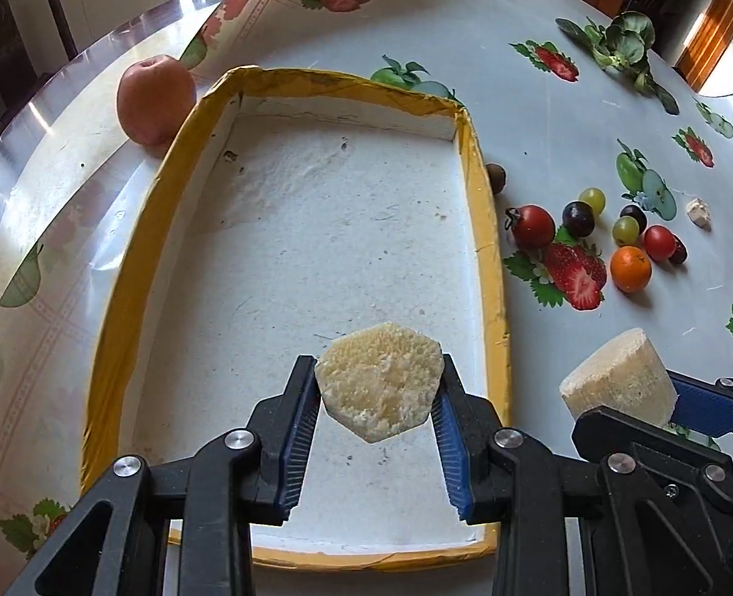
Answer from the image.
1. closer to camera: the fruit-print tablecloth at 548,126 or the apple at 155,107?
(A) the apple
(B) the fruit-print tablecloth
(A)
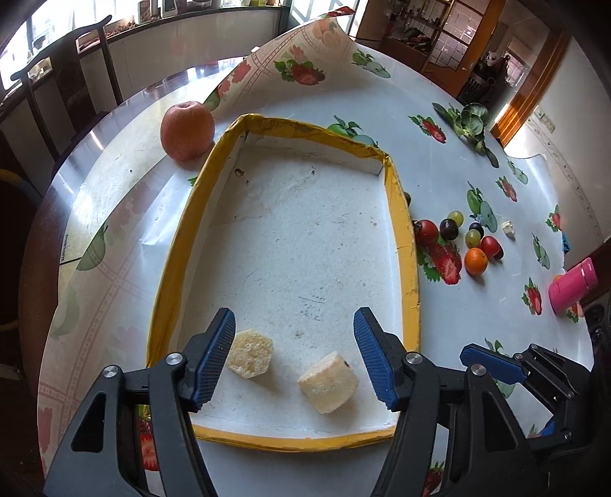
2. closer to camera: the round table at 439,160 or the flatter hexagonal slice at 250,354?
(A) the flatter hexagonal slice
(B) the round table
(A)
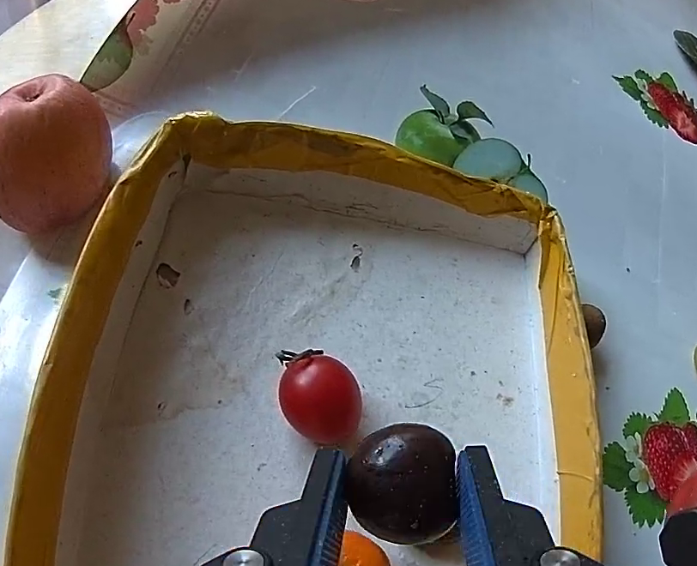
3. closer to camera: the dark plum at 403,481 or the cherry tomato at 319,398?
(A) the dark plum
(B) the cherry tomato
(A)
